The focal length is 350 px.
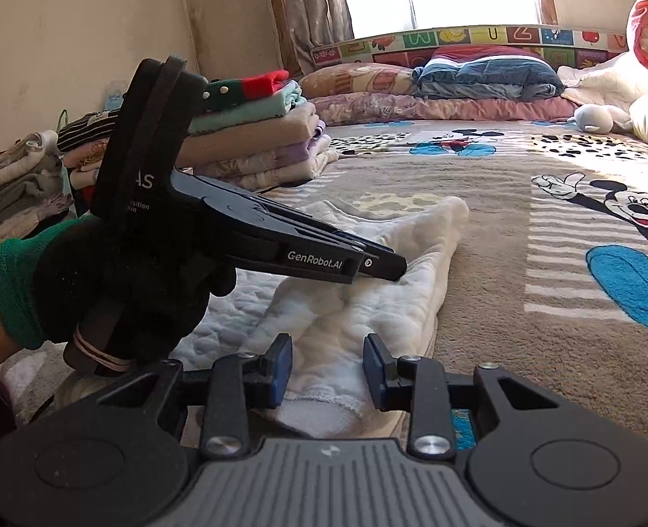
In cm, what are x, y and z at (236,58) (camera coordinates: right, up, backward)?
(-57.8, 134.4, -200.5)

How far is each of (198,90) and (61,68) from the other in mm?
2058

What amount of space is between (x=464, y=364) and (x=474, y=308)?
0.053 meters

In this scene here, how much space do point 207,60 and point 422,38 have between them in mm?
1508

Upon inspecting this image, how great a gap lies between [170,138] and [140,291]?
69 millimetres

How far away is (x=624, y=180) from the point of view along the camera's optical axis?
0.366 meters

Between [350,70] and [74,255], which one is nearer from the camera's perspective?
[74,255]

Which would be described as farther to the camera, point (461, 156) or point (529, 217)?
point (461, 156)

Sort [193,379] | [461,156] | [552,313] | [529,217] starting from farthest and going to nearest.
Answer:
1. [461,156]
2. [529,217]
3. [552,313]
4. [193,379]

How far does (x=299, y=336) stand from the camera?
15.6 cm

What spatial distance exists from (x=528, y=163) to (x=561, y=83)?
79.8cm

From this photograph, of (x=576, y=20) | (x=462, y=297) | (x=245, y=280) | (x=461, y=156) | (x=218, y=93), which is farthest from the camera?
(x=576, y=20)

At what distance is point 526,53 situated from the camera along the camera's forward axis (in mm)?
1165

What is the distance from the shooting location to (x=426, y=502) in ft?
0.141

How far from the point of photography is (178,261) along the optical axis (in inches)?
5.96

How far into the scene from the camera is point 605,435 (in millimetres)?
47

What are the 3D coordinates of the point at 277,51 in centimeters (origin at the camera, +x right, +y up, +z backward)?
(-28.6, 127.7, -185.7)

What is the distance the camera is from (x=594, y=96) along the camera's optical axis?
0.834m

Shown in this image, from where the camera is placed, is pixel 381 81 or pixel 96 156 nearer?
pixel 96 156

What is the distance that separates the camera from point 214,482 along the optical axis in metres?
0.047

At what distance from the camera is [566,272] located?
223 millimetres

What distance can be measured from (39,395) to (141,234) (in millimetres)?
195

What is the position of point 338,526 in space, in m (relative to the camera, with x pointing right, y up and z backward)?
(0.002, -0.036, -0.039)
